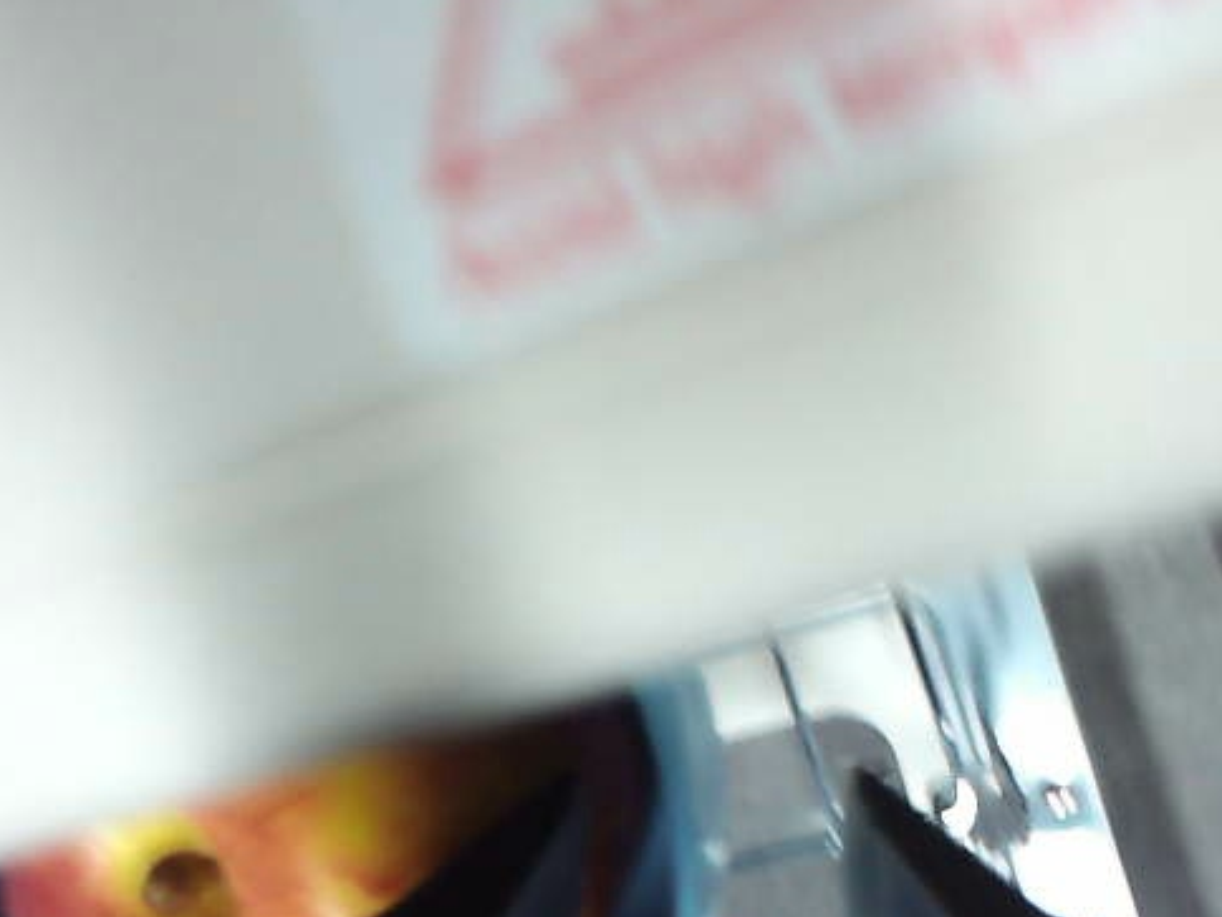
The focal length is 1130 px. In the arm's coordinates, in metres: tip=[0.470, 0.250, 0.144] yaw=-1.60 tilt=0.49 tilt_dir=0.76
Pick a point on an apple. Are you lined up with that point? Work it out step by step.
Apple: pixel (172, 900)
Spot straight below the gripper: (721, 799)
Gap right in the picture ≈ -0.055 m
Gap up in the picture ≈ -0.011 m
Picture right, in the arm's axes = (cos(yaw), sin(yaw)) = (cos(-1.60), sin(-1.60)) = (-0.029, -1.000)
Picture up, in the arm's axes = (-sin(yaw), cos(yaw)) = (1.000, -0.029)
Move = gap right × picture right + gap up × picture up = -0.055 × (-0.029, -1.000) + (-0.011) × (1.000, -0.029) = (-0.009, 0.055) m
New position = tip + move = (0.470, 0.250) + (-0.009, 0.055) = (0.461, 0.305) m
Length of the move = √((-0.009)² + 0.055²) = 0.056 m
Lined up (within 0.02 m)? 0.056 ≥ 0.02, so no
